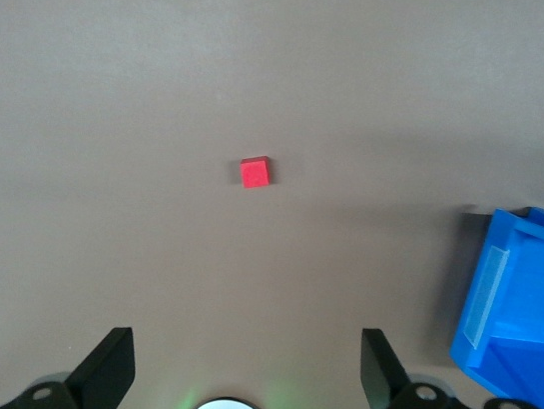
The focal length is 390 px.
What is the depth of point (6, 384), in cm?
70.7
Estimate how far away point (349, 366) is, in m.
0.646
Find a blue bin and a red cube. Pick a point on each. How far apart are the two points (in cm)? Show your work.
Blue bin: pixel (521, 342), depth ≈ 60.1 cm
Red cube: pixel (255, 168), depth ≈ 53.0 cm
Gap in the image plane ≈ 49.2 cm
Depth gap = 60.1 − 53.0 = 7.1 cm
Distance = √(gap in the image plane² + depth gap²) = √(49.2² + 7.1²) = 49.7 cm
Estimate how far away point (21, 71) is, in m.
0.542
